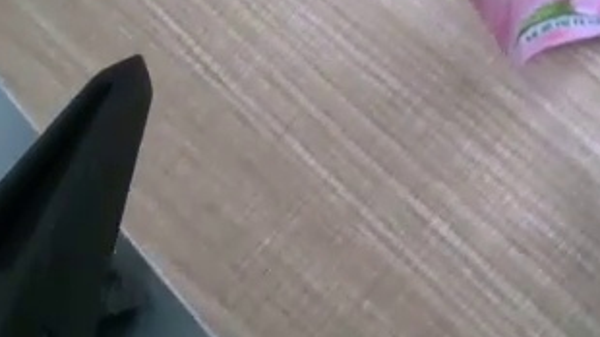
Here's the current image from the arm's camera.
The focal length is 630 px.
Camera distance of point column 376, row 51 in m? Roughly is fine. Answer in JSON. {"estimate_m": 0.21}
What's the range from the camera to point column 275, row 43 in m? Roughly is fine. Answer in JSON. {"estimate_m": 0.22}
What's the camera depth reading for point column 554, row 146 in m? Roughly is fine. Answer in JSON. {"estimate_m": 0.19}
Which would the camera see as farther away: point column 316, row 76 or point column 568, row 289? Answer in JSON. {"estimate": "point column 316, row 76"}
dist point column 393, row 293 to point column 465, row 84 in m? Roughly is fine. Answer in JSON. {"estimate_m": 0.07}
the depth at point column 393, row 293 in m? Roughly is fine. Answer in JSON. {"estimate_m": 0.20}
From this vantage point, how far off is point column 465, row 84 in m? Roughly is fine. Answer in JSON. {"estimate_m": 0.20}
